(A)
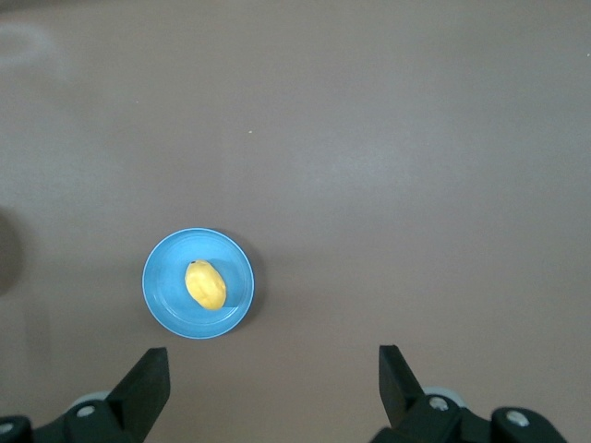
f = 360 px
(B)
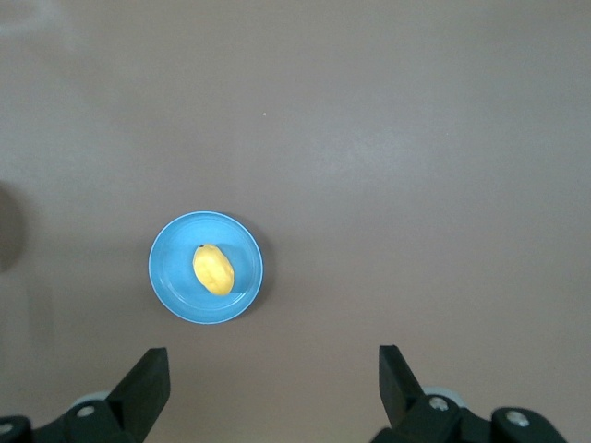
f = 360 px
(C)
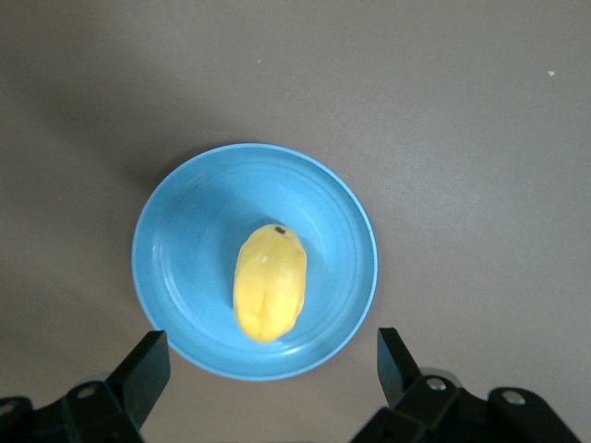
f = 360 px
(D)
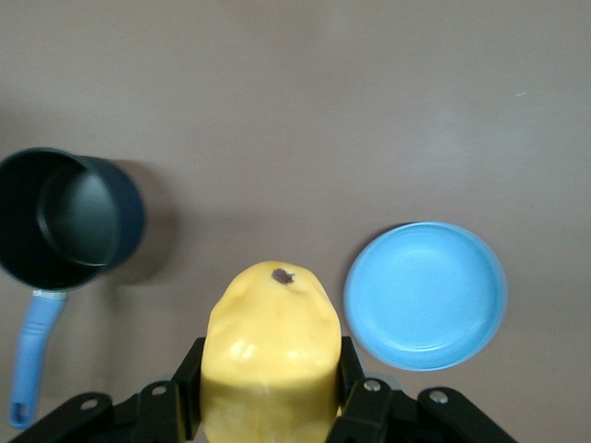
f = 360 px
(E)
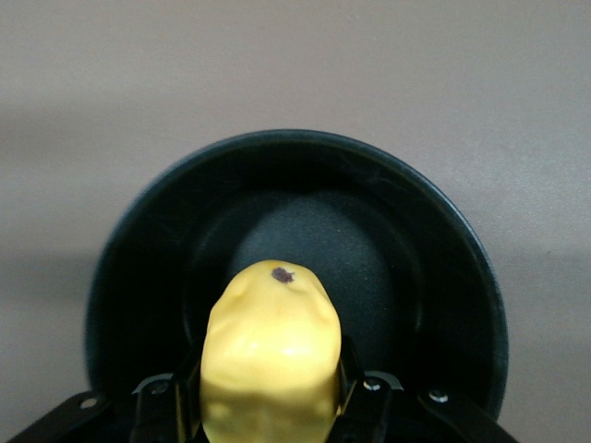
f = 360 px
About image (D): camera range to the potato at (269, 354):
12.2 cm
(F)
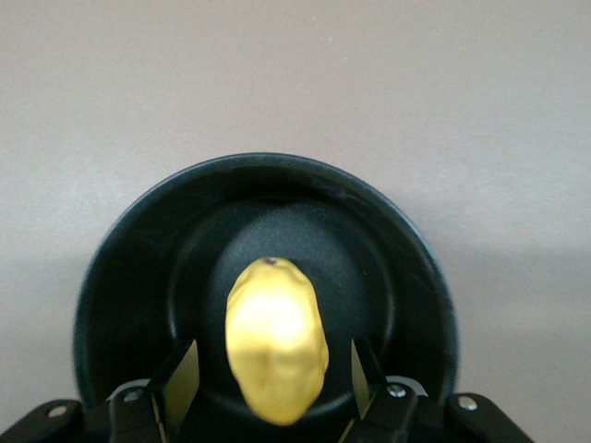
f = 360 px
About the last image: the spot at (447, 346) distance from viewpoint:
15.1 cm
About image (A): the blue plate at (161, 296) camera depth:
64.1 cm
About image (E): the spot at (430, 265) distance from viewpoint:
19.8 cm
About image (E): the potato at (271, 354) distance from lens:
11.9 cm
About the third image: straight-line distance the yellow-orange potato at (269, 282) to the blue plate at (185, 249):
9.3 cm
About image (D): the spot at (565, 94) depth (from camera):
43.3 cm
